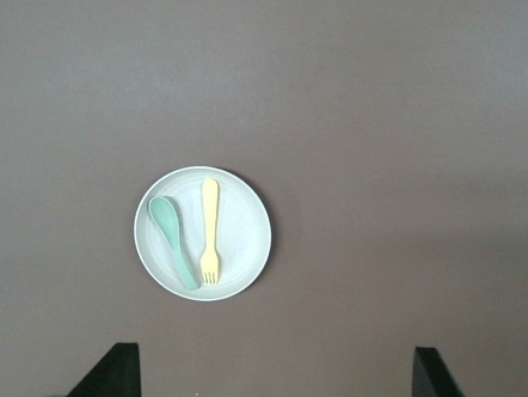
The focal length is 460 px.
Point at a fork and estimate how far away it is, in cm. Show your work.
Pixel: (210, 262)
Edges: (210, 178), (210, 283)
Apparent size = 283 − 178 = 105 px
Physical size ≈ 15.8 cm
Distance = focal length × physical size / apparent size = 460 × 15.8 / 105 = 69.2 cm
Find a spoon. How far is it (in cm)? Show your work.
Pixel: (163, 212)
Edges: (156, 197), (197, 288)
Apparent size = √((197 − 156)² + (288 − 197)²) = 100 px
Physical size ≈ 14.7 cm
Distance = focal length × physical size / apparent size = 460 × 14.7 / 100 = 67.6 cm
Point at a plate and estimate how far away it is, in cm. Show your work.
Pixel: (243, 214)
Edges: (134, 233), (270, 233)
Apparent size = 270 − 134 = 136 px
Physical size ≈ 20.0 cm
Distance = focal length × physical size / apparent size = 460 × 20.0 / 136 = 67.6 cm
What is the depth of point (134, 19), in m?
0.637
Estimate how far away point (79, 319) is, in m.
0.711
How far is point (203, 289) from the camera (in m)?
0.694
